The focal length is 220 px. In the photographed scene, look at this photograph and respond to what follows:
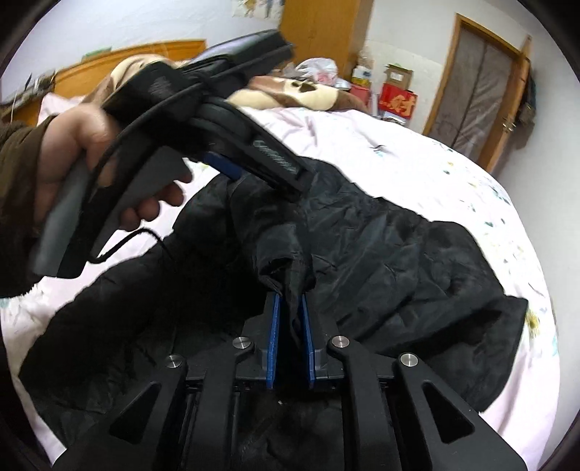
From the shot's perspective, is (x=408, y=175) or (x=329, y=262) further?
(x=408, y=175)

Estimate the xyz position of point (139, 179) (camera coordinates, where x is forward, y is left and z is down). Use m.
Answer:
(0.102, 0.084, -0.036)

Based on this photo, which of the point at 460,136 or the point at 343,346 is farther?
the point at 460,136

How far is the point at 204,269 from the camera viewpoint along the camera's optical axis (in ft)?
0.757

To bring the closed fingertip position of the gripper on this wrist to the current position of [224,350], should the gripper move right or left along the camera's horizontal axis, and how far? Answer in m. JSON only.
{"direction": "left", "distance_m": 0.024}

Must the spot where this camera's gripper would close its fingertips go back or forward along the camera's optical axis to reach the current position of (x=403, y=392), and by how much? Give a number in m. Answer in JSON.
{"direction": "back", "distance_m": 0.075}

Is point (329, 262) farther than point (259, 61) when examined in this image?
Yes

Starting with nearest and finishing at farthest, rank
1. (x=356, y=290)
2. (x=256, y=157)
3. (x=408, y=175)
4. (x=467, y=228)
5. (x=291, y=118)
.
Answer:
(x=256, y=157) < (x=356, y=290) < (x=467, y=228) < (x=408, y=175) < (x=291, y=118)

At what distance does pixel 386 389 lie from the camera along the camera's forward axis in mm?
65

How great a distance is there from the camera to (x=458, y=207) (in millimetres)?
429

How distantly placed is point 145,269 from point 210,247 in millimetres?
83

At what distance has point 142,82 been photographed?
5.7cm

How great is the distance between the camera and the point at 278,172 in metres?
0.128

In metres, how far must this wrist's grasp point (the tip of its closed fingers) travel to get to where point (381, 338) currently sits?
0.090

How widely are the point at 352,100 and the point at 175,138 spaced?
103.4 cm

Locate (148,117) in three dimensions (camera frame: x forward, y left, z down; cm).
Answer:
(6.8, 5.8, -5.3)

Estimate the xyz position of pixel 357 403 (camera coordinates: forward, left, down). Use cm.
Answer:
(5.0, -2.0, 4.6)

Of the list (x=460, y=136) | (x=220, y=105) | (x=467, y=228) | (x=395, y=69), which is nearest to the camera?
(x=220, y=105)

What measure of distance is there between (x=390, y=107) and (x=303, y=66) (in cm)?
106.6

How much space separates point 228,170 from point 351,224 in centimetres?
14.7

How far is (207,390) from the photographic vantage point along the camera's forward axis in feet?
0.178

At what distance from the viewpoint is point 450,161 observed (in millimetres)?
704

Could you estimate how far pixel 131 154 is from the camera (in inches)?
3.52

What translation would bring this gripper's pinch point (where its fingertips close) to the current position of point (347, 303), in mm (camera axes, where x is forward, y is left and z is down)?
(53, -50, 14)

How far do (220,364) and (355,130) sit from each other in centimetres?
84.0

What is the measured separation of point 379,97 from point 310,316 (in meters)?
2.622

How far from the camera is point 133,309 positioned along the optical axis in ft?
0.592
